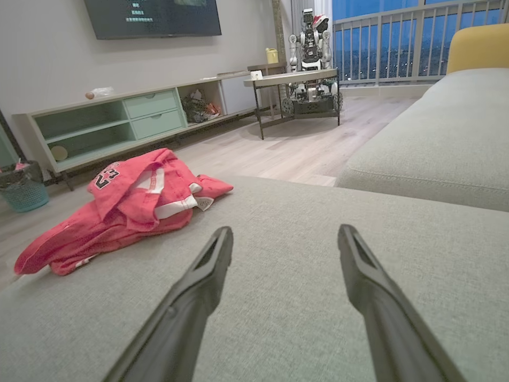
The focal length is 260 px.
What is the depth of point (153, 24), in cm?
211.9
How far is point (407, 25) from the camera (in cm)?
313.2
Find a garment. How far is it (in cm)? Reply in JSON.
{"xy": [120, 216], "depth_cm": 34.7}
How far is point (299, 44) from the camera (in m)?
2.666
